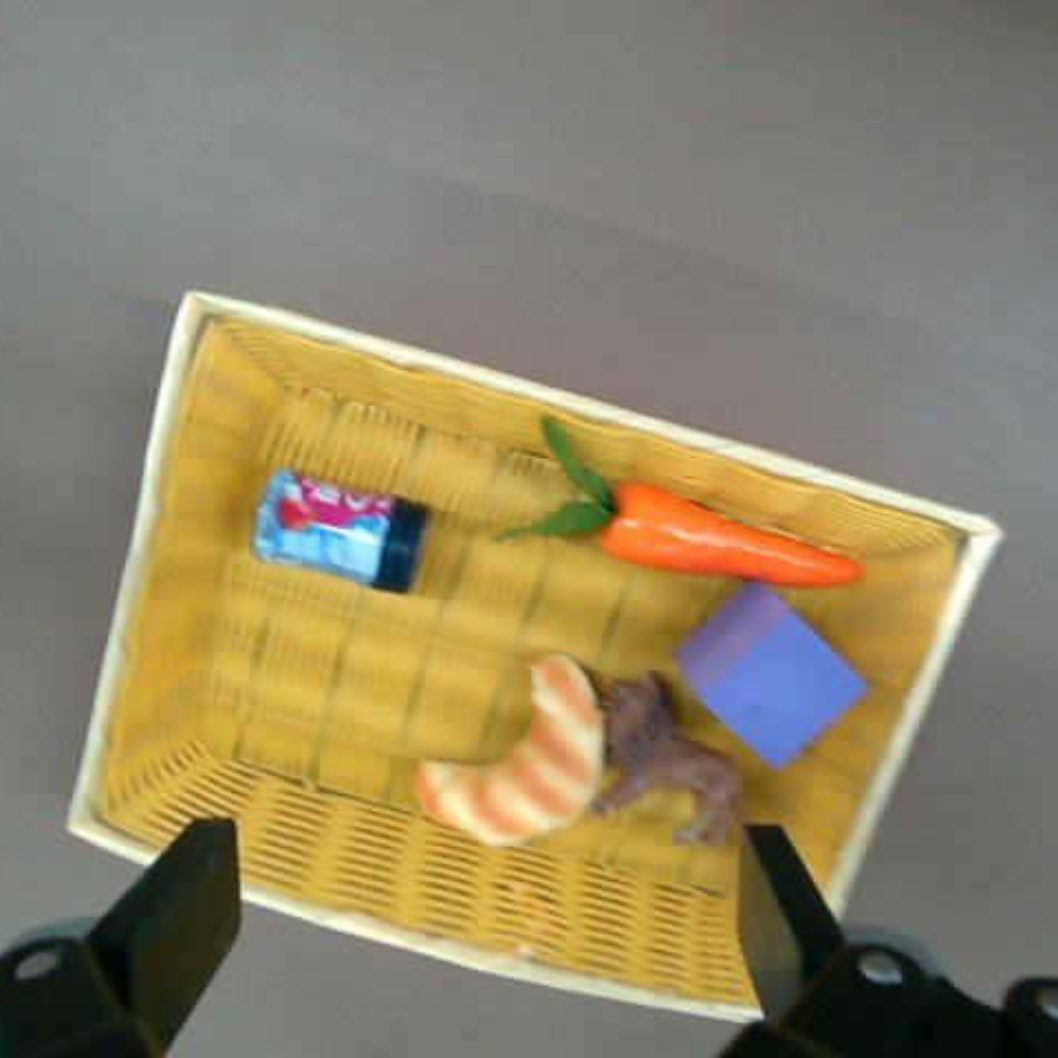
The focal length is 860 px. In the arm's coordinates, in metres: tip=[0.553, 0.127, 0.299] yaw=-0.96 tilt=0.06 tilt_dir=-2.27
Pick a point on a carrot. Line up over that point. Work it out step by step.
Carrot: at (644, 523)
Where the gripper would land: (519, 544)
Offset right in the picture ≈ 0.063 m
Offset up in the picture ≈ 0.017 m
Picture right, in the arm's axes = (cos(yaw), sin(yaw)) = (cos(-0.96), sin(-0.96)) = (0.574, -0.819)
Picture up, in the arm's axes = (-sin(yaw), cos(yaw)) = (0.819, 0.574)
Move = offset right × picture right + offset up × picture up = 0.063 × (0.574, -0.819) + 0.017 × (0.819, 0.574) = (0.050, -0.042) m
Target = tip + move = (0.553, 0.127) + (0.050, -0.042) = (0.603, 0.085) m
Distance to move = √(0.050² + (-0.042)²) = 0.065 m
Lined up before moving (within 0.02 m)? 0.065 ≥ 0.02, so no
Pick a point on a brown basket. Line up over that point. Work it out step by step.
Brown basket: at (272, 695)
Where the gripper would land: (519, 544)
Offset right in the picture ≈ -0.138 m
Offset up in the picture ≈ -0.083 m
Picture right, in the arm's axes = (cos(yaw), sin(yaw)) = (cos(-0.96), sin(-0.96)) = (0.574, -0.819)
Picture up, in the arm's axes = (-sin(yaw), cos(yaw)) = (0.819, 0.574)
Move = offset right × picture right + offset up × picture up = -0.138 × (0.574, -0.819) + (-0.083) × (0.819, 0.574) = (-0.147, 0.065) m
Target = tip + move = (0.553, 0.127) + (-0.147, 0.065) = (0.406, 0.192) m
Distance to move = √((-0.147)² + 0.065²) = 0.161 m
Lined up before moving (within 0.02 m)? 0.161 ≥ 0.02, so no
